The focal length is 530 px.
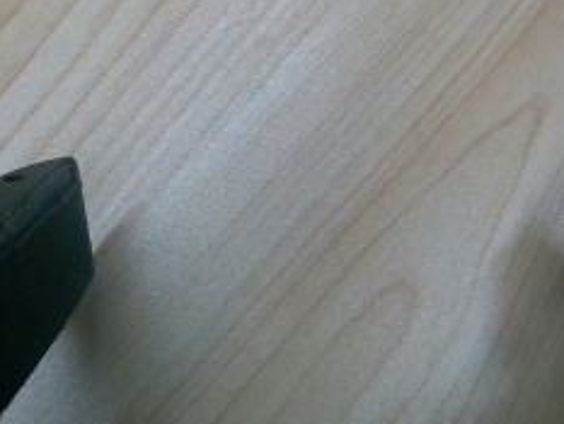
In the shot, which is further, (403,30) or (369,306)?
(403,30)

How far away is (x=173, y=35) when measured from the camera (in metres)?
0.117

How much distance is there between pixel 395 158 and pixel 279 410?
2.05 inches

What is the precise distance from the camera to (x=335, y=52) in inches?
4.49

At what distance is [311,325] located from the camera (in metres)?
0.094

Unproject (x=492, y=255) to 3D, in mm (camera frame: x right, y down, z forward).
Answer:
(39, 8, 97)

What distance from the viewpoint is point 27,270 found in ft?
0.231

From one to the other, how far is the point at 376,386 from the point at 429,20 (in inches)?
3.14

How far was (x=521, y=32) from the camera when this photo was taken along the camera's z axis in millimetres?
115

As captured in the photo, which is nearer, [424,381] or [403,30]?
[424,381]

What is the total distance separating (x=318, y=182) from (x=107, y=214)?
41 mm

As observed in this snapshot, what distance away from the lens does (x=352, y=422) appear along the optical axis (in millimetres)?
88

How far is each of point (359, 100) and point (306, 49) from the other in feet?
0.056

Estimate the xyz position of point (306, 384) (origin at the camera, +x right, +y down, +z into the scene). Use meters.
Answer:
(0.004, 0.029, 0.090)

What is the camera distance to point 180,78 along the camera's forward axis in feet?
0.369

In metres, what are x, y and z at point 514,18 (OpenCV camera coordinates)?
(0.053, -0.044, 0.117)

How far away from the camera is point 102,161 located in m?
0.106

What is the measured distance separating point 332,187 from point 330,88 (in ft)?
0.075

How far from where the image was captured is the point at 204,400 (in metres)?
0.090

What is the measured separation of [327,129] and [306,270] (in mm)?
30
